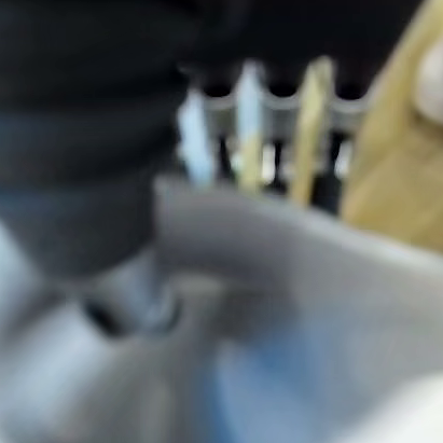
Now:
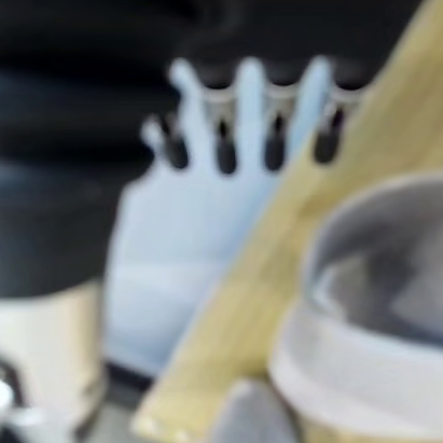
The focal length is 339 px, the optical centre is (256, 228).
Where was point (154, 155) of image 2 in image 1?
on the gripper
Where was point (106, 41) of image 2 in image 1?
on the gripper
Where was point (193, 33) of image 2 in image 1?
on the gripper
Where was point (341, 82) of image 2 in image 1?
on the gripper
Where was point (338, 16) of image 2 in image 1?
on the gripper
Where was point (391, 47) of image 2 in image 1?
on the gripper
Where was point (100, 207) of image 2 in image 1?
on the gripper
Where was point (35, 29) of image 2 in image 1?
on the gripper
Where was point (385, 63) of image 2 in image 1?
on the gripper
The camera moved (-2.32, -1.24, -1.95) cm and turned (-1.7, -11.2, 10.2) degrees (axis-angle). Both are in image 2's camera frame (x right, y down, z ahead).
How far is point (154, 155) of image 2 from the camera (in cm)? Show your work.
Same point in image 1: it moves with the camera, so can't triangulate
Depth ≈ 7.1 cm
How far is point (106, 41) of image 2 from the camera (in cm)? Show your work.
Same point in image 1: it moves with the camera, so can't triangulate
Depth ≈ 5.1 cm
